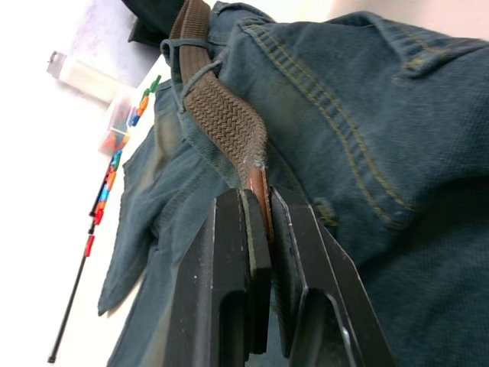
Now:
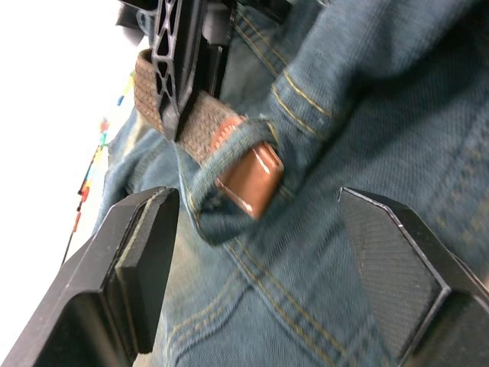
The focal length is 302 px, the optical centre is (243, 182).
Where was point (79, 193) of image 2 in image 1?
[91, 214]
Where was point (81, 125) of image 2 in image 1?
[94, 144]
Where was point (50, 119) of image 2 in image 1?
[63, 139]
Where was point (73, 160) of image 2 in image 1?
[86, 181]
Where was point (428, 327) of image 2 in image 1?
on the gripper
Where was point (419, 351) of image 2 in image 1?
on the gripper
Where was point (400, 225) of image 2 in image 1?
on the gripper
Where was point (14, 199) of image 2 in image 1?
[27, 224]
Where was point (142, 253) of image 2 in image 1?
on the gripper
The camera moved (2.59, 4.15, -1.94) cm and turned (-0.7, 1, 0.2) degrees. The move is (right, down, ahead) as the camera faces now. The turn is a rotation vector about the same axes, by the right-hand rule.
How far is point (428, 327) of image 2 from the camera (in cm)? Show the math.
Match in image 1: it moves with the camera, so can't triangulate
Estimated depth ≈ 6.4 cm
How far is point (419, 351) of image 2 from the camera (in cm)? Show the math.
Match in image 1: it moves with the camera, so can't triangulate
Estimated depth ≈ 6.8 cm
